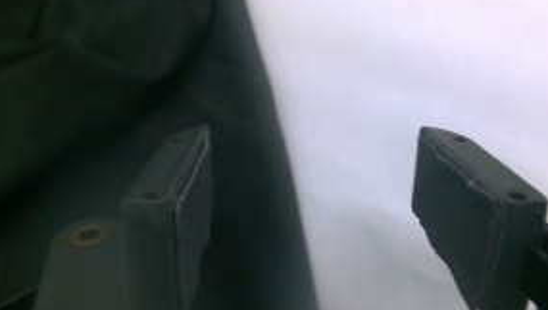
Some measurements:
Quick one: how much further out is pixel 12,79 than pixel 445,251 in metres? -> 0.082 metres.
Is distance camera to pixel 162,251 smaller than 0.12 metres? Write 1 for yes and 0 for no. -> 1
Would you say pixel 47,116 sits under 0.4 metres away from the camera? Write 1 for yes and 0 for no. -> 1
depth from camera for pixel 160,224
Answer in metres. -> 0.068 metres.
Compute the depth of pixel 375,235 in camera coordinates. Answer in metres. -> 0.126 metres.
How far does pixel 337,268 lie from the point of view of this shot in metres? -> 0.122 metres.
